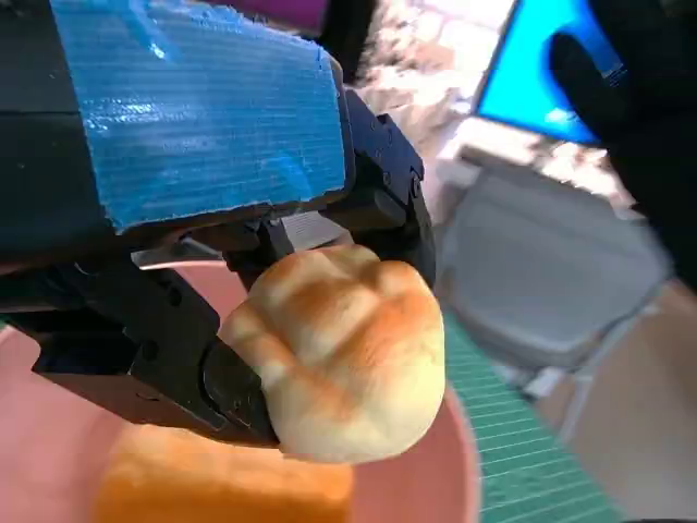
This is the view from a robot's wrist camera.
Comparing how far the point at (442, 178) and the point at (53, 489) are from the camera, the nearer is the point at (53, 489).
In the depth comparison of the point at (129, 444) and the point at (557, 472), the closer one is the point at (129, 444).
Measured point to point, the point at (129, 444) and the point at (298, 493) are 7.1 cm apart.
